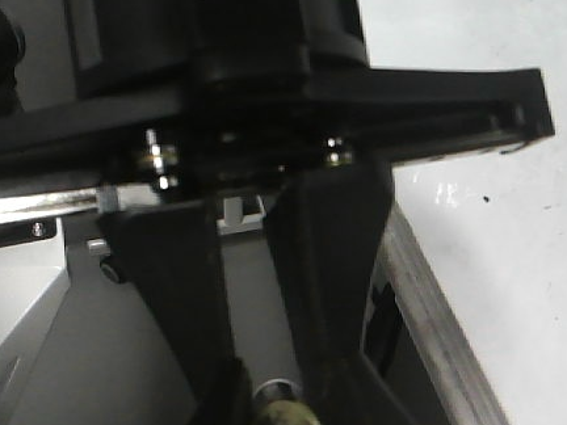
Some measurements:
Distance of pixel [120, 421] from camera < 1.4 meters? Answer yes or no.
yes
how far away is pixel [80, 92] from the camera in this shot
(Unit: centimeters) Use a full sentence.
Pixel [80, 92] lies at roughly 13.5 centimeters from the camera.
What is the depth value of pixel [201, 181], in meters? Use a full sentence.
From where the picture was taken, pixel [201, 181] is about 0.141 meters away.
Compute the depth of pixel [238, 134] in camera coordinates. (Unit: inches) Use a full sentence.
From the viewpoint of this photo, pixel [238, 134] is 5.5 inches away.
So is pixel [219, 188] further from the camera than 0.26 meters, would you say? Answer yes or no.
no
